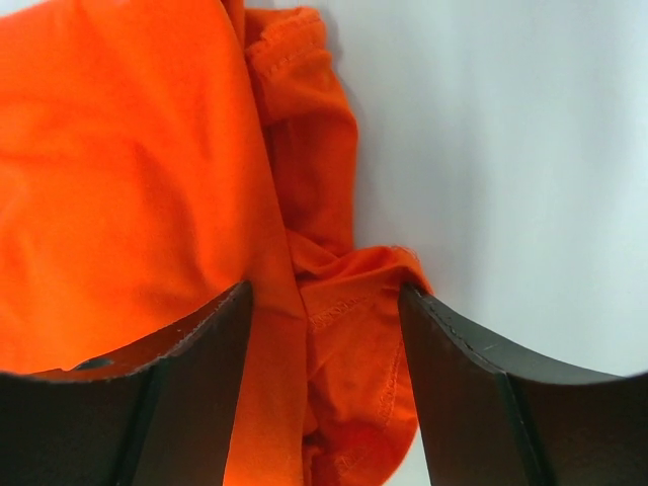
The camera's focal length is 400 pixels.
What is the distance between the camera and the point at (x=587, y=454) in millimetres? Format: JSON Answer: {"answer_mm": 47}
Need to know how much deeper the point at (x=20, y=343) is than the point at (x=403, y=259). I need it in millimetres. Format: JSON Answer: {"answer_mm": 32}
Say the depth of the point at (x=575, y=342). I need it in millimetres. Format: JSON Answer: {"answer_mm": 136}
